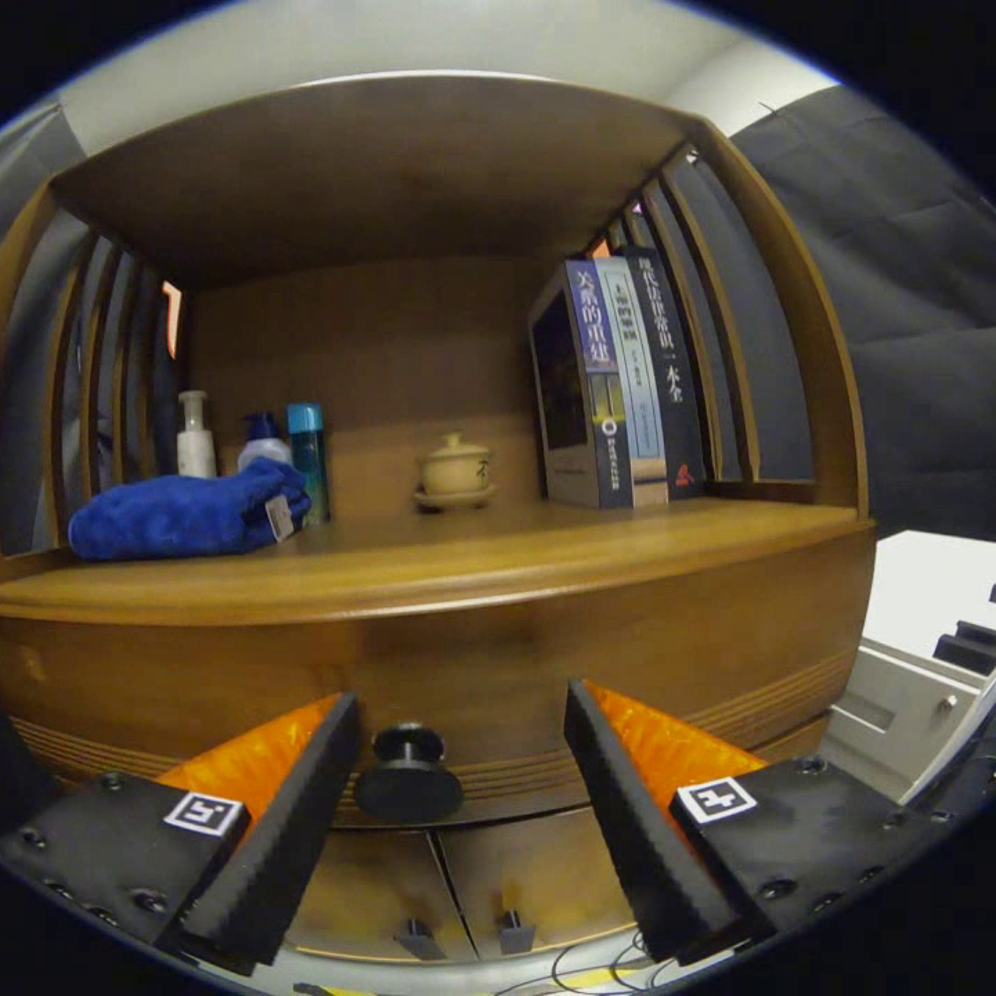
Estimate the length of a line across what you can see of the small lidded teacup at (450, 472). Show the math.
Actual span ≈ 7.5 cm
Edges: (419, 475), (488, 469)
Span in pixels = √((488 − 419)² + (475 − 469)²) = 69 px
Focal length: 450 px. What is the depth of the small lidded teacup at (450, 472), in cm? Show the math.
Distance from the camera = focal length × actual span / span in pixels = 450 × 7.5 / 69 = 48.9 cm
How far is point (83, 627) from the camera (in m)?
0.152
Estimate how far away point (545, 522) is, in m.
0.329
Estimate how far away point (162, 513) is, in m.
0.287
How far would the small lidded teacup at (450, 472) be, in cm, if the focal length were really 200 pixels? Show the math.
Distance from the camera = focal length × actual span / span in pixels = 200 × 7.5 / 69 = 21.7 cm
